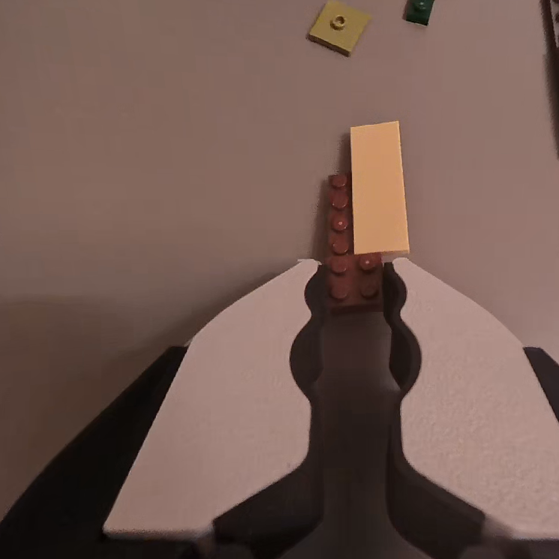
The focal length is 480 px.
farther from camera (the brown plate located at (x=350, y=282) vs the spot at pixel (x=334, y=30)) = The spot at pixel (x=334, y=30)
straight-line distance the spot at pixel (x=167, y=162) to the brown plate located at (x=350, y=282) = 7.8 cm
straight-line distance the spot at pixel (x=131, y=3) to the spot at pixel (x=334, y=30) = 7.4 cm
the spot at pixel (x=278, y=393) to the spot at pixel (x=42, y=56) straight line = 16.4 cm
the spot at pixel (x=37, y=323) → the spot at pixel (x=123, y=320) length = 2.7 cm
measured depth of the spot at pixel (x=123, y=320) = 16.2 cm
the spot at pixel (x=42, y=56) depth estimate = 18.9 cm
